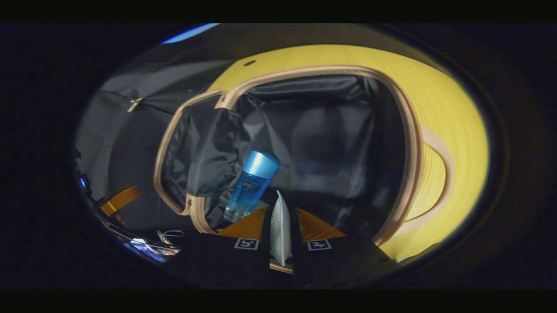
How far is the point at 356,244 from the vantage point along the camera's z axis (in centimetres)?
5.8

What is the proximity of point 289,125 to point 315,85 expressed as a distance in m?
0.09

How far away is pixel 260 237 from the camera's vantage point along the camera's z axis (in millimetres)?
83

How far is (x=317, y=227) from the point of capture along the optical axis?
3.82 inches

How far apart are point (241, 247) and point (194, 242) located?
0.111 ft

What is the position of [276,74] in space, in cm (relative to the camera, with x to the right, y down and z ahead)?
(-0.4, -17.2, 16.1)

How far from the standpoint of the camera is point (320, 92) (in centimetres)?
16.4

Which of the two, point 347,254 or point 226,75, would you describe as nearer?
point 347,254

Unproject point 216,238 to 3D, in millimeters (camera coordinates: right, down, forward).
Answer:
(-43, 56, 70)

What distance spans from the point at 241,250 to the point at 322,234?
0.06m

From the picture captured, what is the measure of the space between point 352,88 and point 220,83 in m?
0.46

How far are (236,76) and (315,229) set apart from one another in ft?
1.59

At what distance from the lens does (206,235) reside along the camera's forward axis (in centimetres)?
7.0

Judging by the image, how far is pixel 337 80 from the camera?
134 mm

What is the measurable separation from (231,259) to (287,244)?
0.05m

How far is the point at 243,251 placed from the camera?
2.36 inches

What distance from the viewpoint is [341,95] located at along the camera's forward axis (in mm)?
156

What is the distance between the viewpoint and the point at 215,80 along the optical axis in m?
0.39

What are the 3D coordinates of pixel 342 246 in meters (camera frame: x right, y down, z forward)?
(0.041, 0.059, 0.061)
